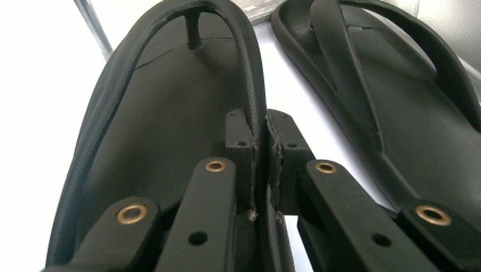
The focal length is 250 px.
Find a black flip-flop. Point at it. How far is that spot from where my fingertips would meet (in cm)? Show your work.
Where the fingertips would meet: pixel (251, 125), depth: about 10.8 cm
Black flip-flop: pixel (398, 96), depth: about 20.7 cm
Forward = object depth - fingertip depth = 20.7 - 10.8 = 9.9 cm
Right of the fingertips: about 12.9 cm
Down from the fingertips: about -2.9 cm
Straight-line distance = sqrt(forward^2 + right^2 + down^2) = sqrt(9.9^2 + 12.9^2 + (-2.9)^2) = 16.5 cm
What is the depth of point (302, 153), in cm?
7.9
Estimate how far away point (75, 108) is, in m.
0.230
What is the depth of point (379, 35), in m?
0.252
